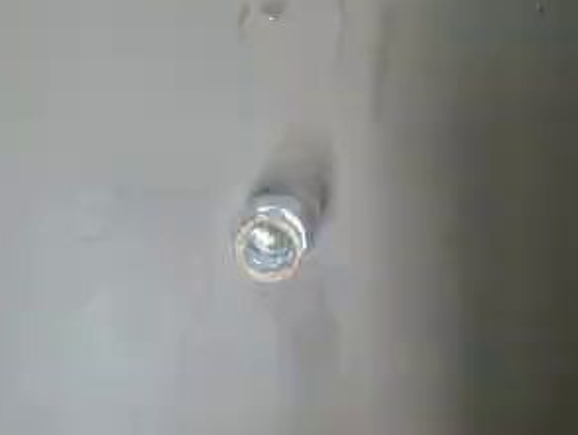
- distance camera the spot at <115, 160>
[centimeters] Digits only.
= 57.1
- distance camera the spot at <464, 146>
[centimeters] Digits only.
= 57.4
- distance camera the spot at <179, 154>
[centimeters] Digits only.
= 57.1
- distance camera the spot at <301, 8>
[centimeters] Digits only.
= 56.1
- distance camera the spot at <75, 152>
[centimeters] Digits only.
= 57.0
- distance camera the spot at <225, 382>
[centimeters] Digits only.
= 59.2
